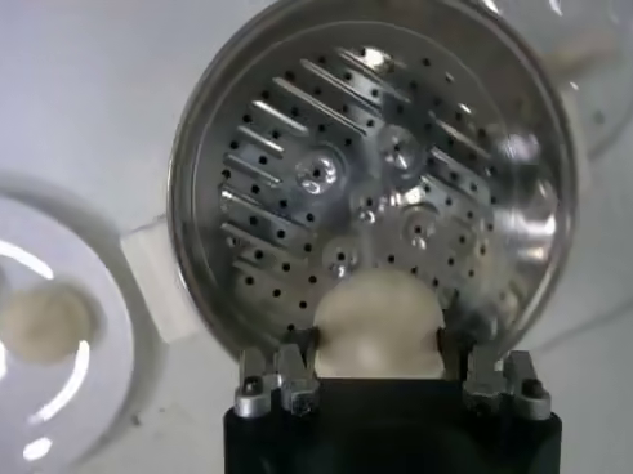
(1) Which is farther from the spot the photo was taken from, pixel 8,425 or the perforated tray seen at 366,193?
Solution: pixel 8,425
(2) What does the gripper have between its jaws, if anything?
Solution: It has a smooth, rounded, cream-coloured item that looks like a bun or piece of dough between its jaws.
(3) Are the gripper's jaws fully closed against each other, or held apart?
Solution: Held apart
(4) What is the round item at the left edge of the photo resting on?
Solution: A white plate
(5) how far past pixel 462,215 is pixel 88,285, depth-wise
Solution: 0.092 meters
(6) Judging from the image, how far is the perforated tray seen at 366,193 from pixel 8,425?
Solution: 0.449 meters
